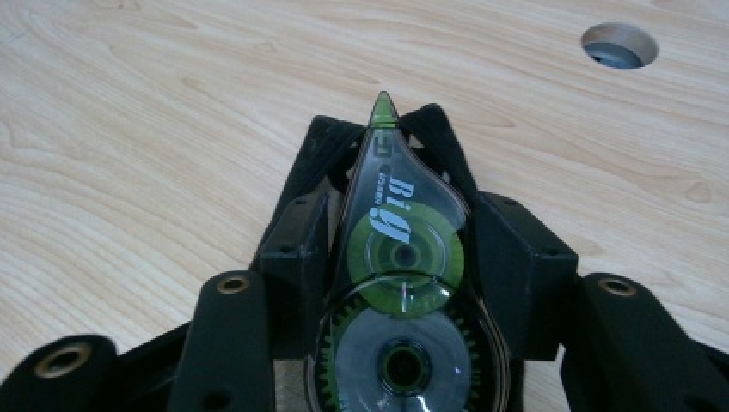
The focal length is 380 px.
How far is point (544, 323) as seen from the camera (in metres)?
0.073

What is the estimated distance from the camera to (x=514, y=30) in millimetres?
284

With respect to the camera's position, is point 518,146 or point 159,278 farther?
point 518,146

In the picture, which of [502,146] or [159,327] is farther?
[502,146]

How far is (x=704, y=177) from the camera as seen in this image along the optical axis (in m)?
0.210

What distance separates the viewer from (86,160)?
259 mm

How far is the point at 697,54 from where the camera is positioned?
0.837 feet

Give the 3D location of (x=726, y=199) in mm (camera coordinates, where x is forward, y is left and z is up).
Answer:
(203, -198, 3)

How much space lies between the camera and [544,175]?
0.722 ft

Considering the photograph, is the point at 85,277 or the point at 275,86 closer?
the point at 85,277

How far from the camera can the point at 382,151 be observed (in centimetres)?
10.3

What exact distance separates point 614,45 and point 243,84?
28.0cm

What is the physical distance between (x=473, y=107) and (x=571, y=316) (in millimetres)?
205

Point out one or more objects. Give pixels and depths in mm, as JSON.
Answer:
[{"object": "wooden table", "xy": [129, 110], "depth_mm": 280}]

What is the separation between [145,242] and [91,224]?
42mm

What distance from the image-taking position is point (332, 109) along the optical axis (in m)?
0.261

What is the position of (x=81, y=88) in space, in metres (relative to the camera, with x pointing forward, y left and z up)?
(0.298, 0.226, 0.094)

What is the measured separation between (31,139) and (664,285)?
0.414m
